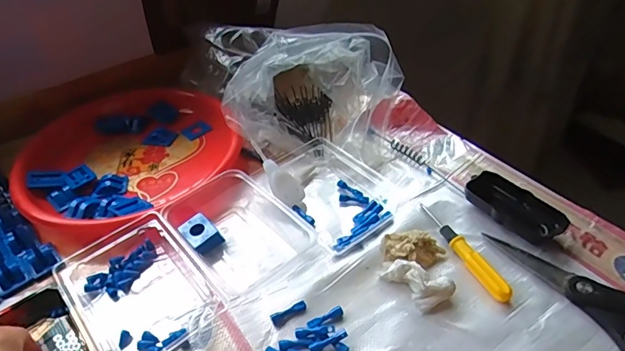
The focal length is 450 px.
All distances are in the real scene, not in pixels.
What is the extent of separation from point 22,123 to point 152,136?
0.256 metres

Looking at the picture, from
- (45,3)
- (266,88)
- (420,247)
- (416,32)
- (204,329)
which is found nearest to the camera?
(204,329)

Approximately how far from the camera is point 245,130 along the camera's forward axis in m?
0.658

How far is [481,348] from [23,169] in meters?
0.593

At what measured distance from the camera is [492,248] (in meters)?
0.492

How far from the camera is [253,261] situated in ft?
1.645

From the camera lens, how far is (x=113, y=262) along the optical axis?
19.56 inches

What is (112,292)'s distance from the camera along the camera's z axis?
474 millimetres

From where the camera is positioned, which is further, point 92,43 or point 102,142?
point 92,43

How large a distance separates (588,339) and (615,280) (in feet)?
0.286

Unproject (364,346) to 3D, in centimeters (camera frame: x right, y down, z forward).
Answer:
(4.8, 15.7, 41.6)

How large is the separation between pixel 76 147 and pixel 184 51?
0.234 metres

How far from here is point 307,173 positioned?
1.965 feet

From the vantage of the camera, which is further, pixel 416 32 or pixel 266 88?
pixel 416 32

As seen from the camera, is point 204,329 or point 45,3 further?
point 45,3

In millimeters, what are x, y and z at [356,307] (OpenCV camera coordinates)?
(44, 132, 450)

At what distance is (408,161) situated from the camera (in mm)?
620

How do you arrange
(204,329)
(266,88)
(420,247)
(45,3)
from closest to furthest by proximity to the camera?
(204,329) < (420,247) < (266,88) < (45,3)

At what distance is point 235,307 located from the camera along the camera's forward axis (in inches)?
17.84

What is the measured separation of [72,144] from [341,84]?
407 millimetres

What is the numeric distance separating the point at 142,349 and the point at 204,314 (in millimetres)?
64

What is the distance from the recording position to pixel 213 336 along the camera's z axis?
1.412 ft

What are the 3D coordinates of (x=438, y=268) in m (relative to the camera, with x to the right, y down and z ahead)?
(0.134, 0.099, 0.485)
